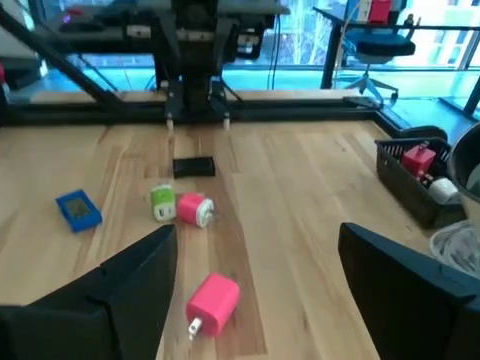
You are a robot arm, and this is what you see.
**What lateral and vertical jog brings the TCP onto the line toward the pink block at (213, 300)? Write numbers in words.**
Left by three centimetres, down by fourteen centimetres.

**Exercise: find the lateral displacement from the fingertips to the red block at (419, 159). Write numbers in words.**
Right by twenty-four centimetres.

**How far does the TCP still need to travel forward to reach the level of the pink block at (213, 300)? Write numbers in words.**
Twelve centimetres.

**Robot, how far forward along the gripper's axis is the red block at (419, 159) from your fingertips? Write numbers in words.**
Thirty-two centimetres.

